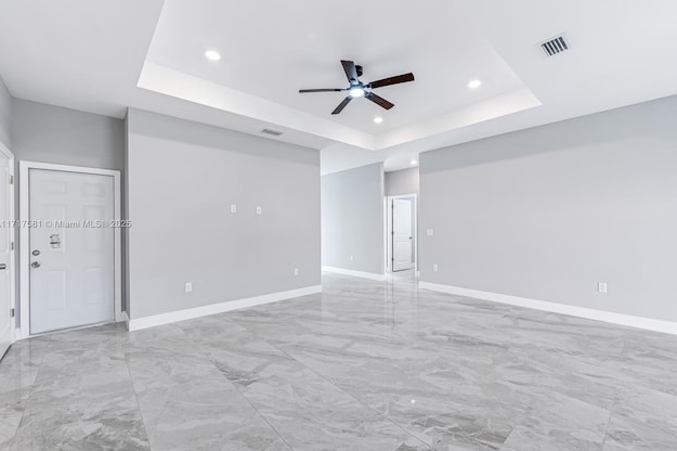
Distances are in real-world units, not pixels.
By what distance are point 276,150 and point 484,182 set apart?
361 centimetres

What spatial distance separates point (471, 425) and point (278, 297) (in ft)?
12.3

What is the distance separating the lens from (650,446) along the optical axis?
5.83 feet

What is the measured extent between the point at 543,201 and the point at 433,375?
3435mm

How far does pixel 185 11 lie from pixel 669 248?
566 centimetres

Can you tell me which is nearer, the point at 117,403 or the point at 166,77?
the point at 117,403

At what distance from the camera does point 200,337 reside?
353 cm

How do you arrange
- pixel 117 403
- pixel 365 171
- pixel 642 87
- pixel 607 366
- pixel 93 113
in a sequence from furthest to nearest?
pixel 365 171, pixel 93 113, pixel 642 87, pixel 607 366, pixel 117 403

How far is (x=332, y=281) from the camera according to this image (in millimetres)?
6930

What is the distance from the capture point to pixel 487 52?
3.12 meters

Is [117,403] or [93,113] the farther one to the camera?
[93,113]

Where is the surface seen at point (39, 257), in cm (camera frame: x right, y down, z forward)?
(-354, 38, 364)

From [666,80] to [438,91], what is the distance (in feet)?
7.54

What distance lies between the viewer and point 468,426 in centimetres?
195

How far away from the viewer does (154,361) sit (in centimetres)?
292

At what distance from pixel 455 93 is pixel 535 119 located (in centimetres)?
126

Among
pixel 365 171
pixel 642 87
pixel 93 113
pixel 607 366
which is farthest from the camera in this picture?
pixel 365 171

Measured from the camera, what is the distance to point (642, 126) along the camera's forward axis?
12.3 feet

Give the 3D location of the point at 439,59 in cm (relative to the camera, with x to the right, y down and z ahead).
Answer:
(107, -176, 324)

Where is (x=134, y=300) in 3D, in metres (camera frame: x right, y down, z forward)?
(-2.51, 0.93, 3.79)

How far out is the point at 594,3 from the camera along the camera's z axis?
6.90ft

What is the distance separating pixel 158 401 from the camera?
7.37 feet

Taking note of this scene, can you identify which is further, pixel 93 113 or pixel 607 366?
pixel 93 113
